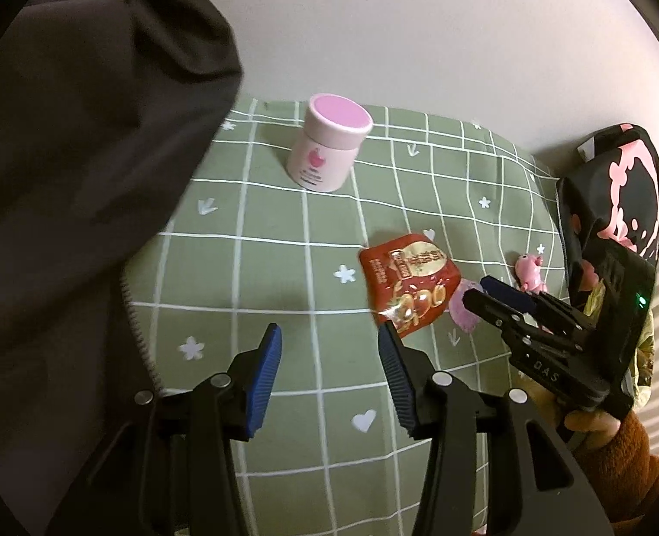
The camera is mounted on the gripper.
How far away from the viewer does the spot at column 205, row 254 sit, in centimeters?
16.1 cm
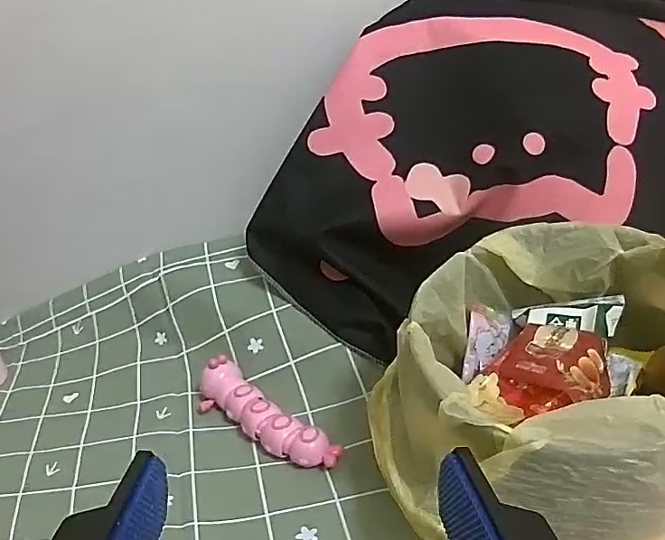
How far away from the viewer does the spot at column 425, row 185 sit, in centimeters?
45.8 cm
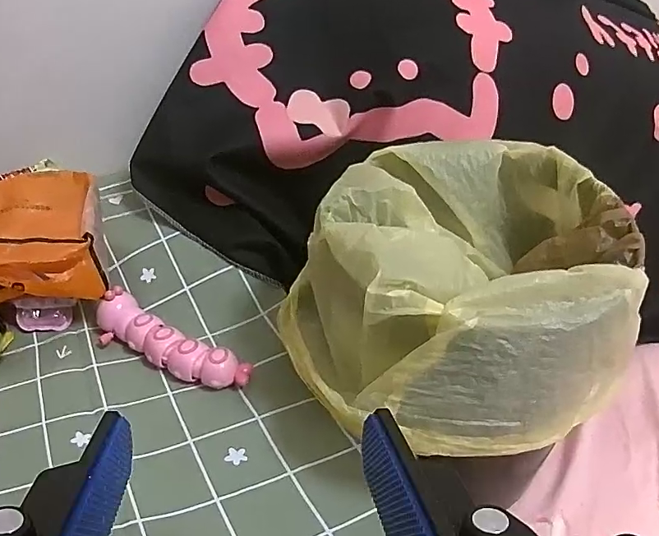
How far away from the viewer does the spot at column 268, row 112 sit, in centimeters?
42.0 cm
